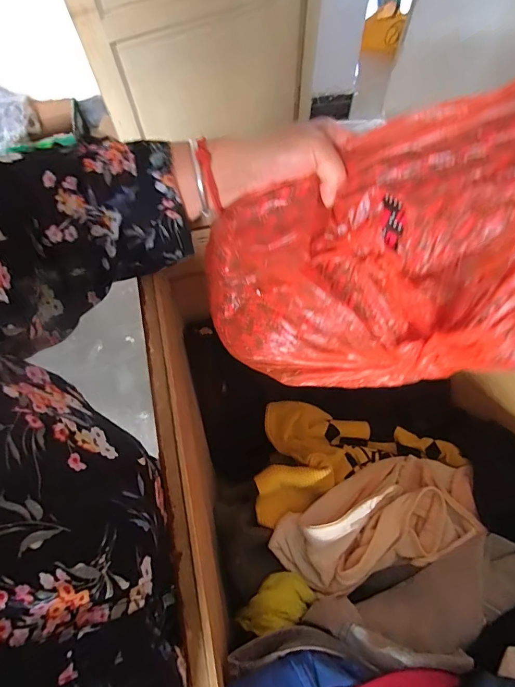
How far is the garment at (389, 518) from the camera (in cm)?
49.9
